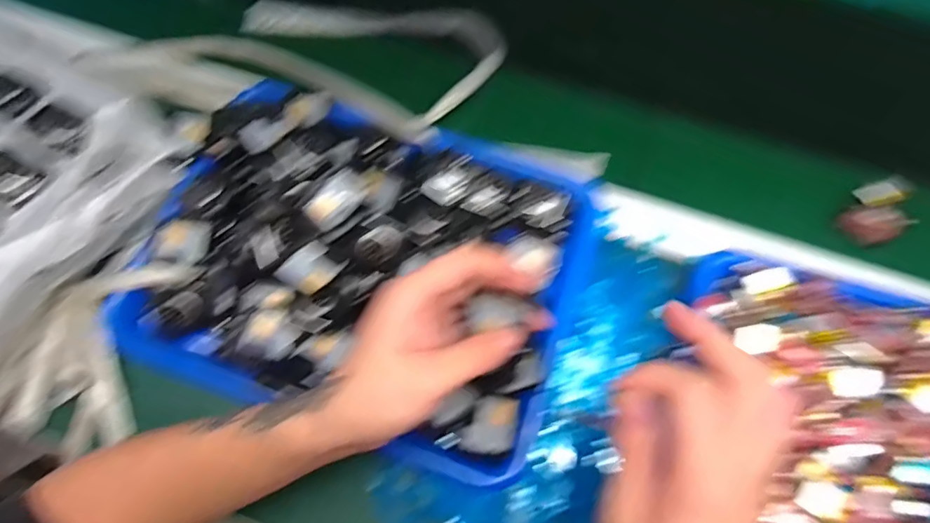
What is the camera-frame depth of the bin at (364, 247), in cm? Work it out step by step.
Edges: (163, 204), (555, 349)
Actual span parallel to the image plane ≈ 33.0 cm
Span in the image = √((555 − 163)² + (349 − 204)²) = 418 px
Focal length ≈ 510 px
Depth = focal length × actual span ÷ span in the image = 510 × 33.0 ÷ 418 = 40.3 cm
